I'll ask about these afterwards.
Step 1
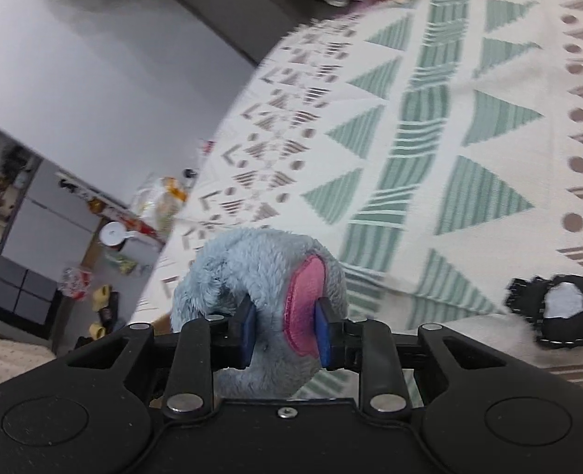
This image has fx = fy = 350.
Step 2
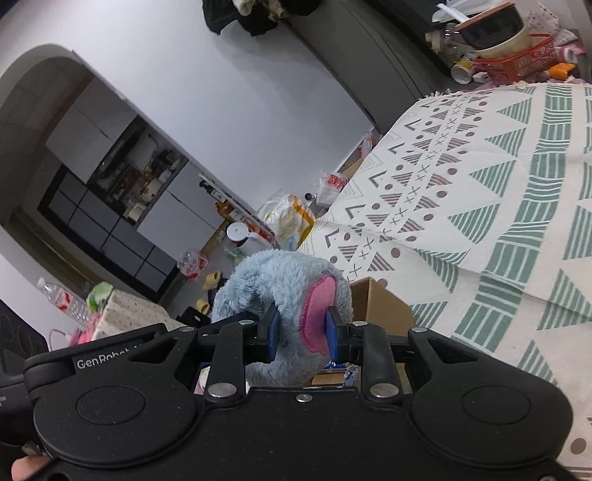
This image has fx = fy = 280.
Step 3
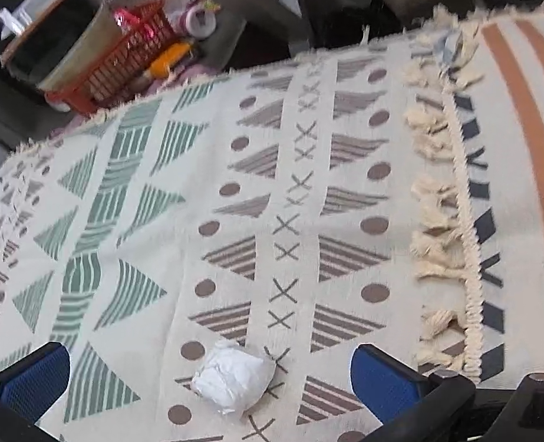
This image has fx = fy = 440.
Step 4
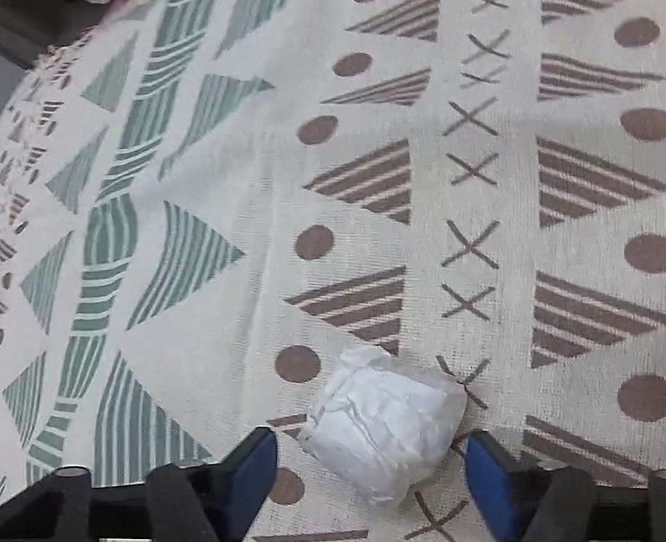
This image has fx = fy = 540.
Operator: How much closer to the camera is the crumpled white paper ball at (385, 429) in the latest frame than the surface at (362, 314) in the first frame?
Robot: 0.125 m
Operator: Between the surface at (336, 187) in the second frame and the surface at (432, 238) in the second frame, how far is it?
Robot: roughly 1.096 m
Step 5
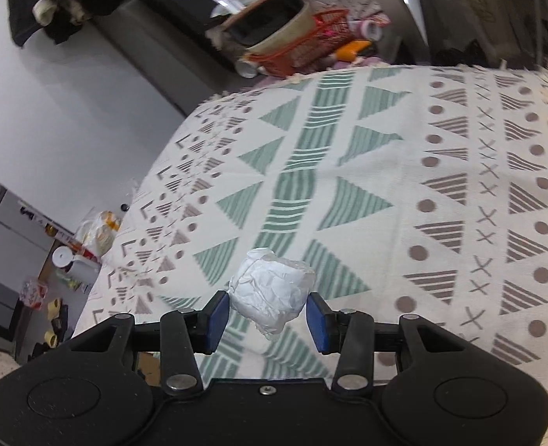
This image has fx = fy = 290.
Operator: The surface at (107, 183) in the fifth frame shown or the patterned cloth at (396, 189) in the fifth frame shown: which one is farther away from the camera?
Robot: the surface at (107, 183) in the fifth frame shown
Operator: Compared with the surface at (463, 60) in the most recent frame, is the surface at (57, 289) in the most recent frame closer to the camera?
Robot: no
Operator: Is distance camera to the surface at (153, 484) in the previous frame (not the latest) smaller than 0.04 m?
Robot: no
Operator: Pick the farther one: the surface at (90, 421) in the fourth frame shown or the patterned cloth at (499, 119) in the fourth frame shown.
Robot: the surface at (90, 421) in the fourth frame shown
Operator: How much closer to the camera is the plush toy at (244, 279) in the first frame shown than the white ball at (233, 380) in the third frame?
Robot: 0.102 m
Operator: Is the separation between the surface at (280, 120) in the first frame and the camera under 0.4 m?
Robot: no
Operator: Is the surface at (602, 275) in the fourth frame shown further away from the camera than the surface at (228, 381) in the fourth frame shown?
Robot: no
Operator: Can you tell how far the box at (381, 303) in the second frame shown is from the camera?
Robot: roughly 0.242 m
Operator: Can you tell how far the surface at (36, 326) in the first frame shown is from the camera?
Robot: roughly 2.416 m
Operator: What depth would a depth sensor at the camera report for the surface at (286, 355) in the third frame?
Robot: roughly 0.260 m
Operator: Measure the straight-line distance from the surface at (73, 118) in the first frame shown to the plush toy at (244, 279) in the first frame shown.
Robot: roughly 1.363 m
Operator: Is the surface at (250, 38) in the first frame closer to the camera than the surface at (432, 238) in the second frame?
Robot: no
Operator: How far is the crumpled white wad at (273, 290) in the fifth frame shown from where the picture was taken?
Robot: roughly 0.127 m
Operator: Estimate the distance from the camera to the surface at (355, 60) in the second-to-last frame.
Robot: roughly 0.223 m
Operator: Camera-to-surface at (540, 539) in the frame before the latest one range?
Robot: roughly 0.065 m
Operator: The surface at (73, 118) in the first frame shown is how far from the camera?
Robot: roughly 1.104 m
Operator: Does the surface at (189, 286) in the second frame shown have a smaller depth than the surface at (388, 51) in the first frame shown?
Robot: no
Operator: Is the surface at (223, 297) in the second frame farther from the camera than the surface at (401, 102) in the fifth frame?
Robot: no
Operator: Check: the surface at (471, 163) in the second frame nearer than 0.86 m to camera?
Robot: yes
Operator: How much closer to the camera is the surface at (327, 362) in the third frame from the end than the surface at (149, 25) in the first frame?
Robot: 0.954 m
